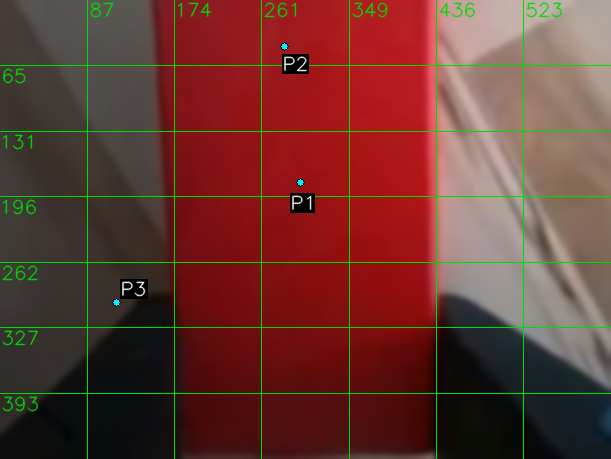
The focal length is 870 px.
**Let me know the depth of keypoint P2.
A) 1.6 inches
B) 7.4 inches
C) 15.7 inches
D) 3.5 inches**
D)

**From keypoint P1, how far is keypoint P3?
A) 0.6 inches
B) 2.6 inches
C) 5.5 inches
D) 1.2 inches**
D)

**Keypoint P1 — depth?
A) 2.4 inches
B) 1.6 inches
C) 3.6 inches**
C)

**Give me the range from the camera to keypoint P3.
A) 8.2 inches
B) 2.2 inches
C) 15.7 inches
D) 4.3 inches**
D)

